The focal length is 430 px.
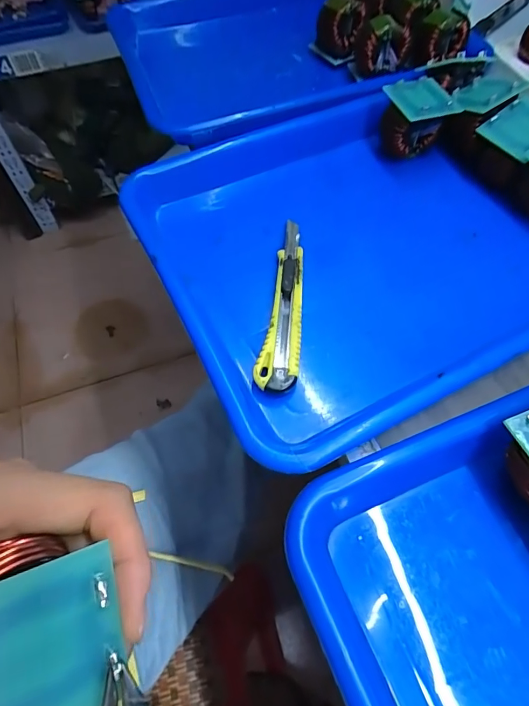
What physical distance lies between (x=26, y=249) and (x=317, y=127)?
4.286 feet

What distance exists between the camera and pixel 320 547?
205 millimetres

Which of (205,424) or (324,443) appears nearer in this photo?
(324,443)

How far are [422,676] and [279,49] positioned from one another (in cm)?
69.1

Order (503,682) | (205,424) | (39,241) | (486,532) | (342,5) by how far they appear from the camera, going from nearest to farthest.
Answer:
1. (503,682)
2. (486,532)
3. (342,5)
4. (205,424)
5. (39,241)

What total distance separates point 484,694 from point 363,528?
0.255 ft

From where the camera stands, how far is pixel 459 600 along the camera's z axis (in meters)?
0.20

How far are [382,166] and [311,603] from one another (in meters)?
0.34

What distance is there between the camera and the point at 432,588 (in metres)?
0.20

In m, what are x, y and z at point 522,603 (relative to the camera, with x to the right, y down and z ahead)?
(0.118, 0.114, 0.194)

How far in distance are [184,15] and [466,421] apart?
534 mm

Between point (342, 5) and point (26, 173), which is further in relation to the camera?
point (26, 173)

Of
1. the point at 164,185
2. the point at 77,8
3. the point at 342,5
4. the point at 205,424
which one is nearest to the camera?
the point at 164,185

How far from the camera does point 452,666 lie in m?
0.18

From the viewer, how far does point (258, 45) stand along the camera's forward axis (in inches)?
22.35

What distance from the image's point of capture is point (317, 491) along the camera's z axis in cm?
19.8

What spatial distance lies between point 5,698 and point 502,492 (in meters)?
0.22

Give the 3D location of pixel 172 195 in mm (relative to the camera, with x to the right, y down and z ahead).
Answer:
(-72, -122, 331)

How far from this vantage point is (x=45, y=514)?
128mm

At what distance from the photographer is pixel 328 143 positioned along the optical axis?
36.9 cm

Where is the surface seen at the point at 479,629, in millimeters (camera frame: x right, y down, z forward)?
(96, 123, 190)

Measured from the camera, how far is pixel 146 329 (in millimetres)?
1169

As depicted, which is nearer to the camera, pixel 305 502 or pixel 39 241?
pixel 305 502
